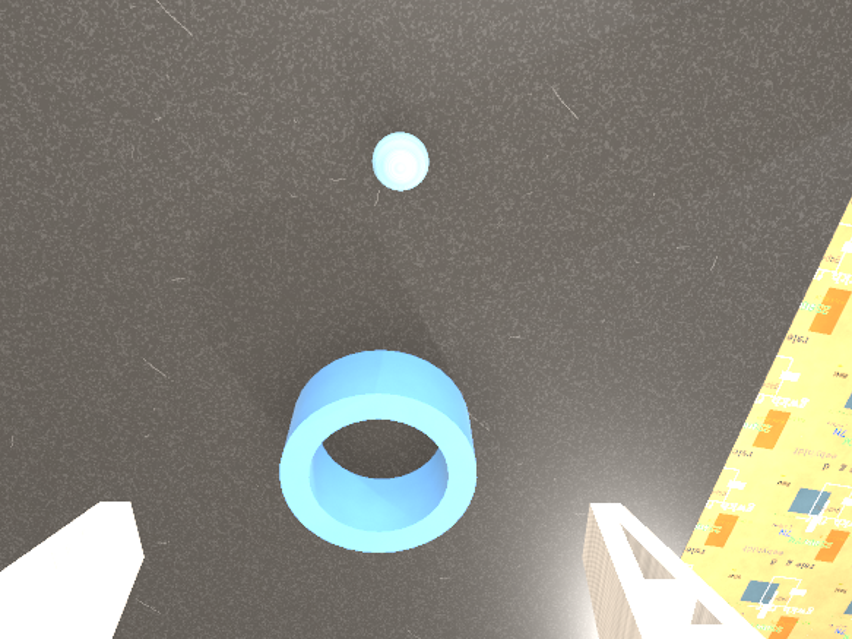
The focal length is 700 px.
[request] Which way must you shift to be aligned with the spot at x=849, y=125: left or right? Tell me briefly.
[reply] Right, judging by the image.
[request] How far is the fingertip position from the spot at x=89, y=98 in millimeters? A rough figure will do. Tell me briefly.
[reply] Looks like 309 millimeters.
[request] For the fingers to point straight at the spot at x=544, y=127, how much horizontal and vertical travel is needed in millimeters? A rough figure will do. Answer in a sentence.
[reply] Slide 67 millimeters right and 6 millimeters up.
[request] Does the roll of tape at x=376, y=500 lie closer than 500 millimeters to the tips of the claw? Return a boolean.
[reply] True
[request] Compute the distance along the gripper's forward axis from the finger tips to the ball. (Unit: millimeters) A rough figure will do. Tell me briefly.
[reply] Close to 246 millimeters.
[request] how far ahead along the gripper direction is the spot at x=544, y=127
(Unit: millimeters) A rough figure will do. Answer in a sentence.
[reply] The spot at x=544, y=127 is 276 millimeters ahead.
